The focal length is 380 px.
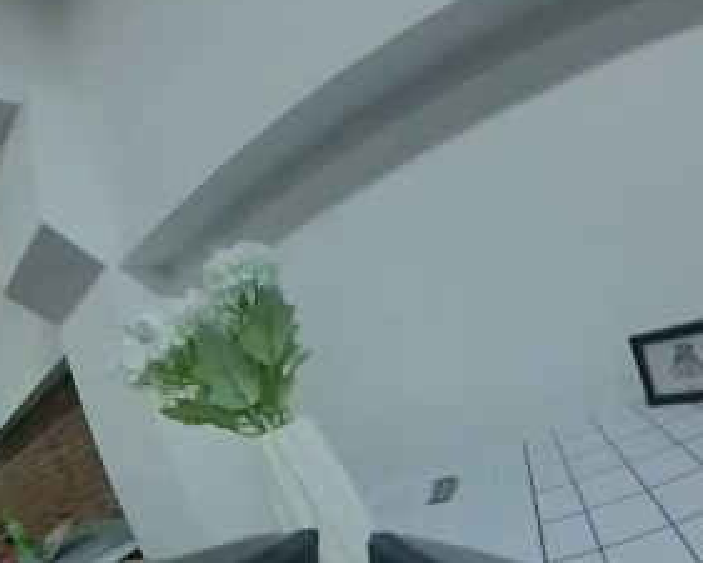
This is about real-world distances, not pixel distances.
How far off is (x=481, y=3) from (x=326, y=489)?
76.8cm

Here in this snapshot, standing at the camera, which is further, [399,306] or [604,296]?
[399,306]

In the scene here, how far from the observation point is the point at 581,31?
2.029ft

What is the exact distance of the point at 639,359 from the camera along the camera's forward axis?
473 mm

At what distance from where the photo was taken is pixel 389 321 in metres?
0.773

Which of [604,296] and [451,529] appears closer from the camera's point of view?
[451,529]

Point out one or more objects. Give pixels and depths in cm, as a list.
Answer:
- flowers (216, 341): 26.0 cm

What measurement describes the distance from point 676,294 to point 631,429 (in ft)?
0.955

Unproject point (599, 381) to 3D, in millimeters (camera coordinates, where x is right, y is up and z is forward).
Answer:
(454, -169, 601)

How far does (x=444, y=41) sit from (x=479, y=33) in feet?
0.254

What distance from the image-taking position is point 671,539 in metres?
0.205

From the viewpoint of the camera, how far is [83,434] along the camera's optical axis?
131.8 centimetres

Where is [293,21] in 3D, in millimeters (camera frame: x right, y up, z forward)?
(-112, 523, 698)

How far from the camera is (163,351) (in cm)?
25.3

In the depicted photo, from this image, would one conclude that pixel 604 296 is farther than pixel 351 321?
No

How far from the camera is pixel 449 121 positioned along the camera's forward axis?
0.726 metres

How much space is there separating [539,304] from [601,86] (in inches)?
16.86

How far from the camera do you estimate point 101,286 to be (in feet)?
2.984
